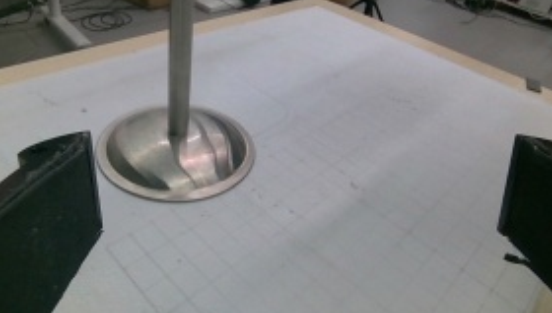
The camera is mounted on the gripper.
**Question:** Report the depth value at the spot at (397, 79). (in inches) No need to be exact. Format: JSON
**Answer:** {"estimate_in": 24}

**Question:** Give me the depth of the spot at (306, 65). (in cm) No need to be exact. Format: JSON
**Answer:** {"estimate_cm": 61}

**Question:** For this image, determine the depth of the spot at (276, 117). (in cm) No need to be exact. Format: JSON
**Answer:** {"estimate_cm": 49}

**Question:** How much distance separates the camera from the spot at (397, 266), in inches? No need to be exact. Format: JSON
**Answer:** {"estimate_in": 14}

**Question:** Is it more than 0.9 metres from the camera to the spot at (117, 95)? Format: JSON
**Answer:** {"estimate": false}

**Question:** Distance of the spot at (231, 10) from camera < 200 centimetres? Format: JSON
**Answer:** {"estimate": false}

